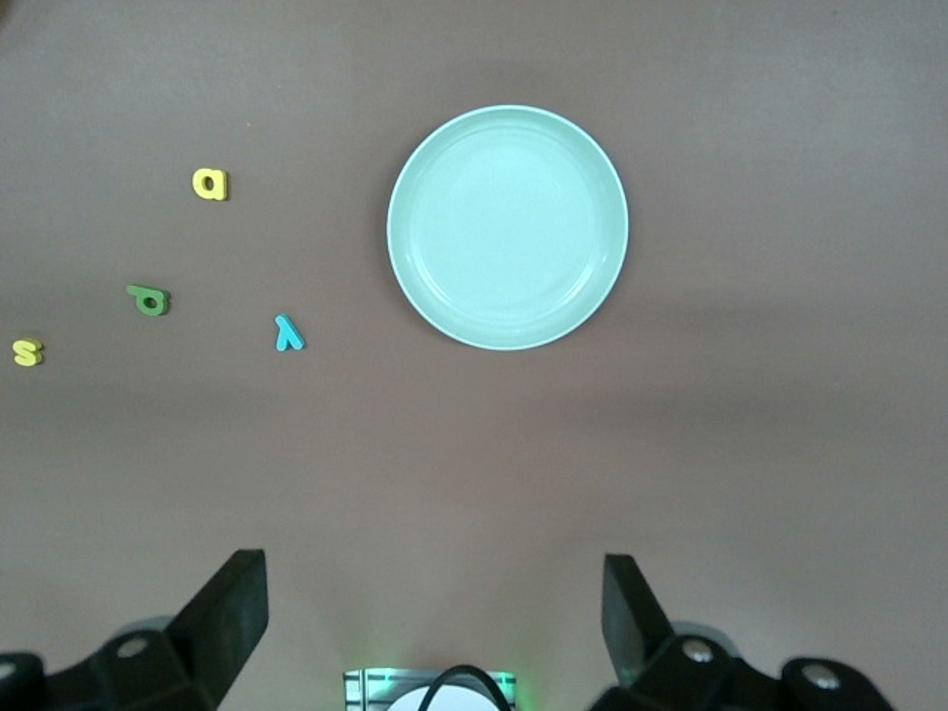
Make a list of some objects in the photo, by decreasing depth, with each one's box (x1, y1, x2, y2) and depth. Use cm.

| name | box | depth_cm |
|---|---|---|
| blue letter | [276, 314, 305, 351] | 51.8 |
| turquoise plate | [388, 105, 628, 350] | 49.0 |

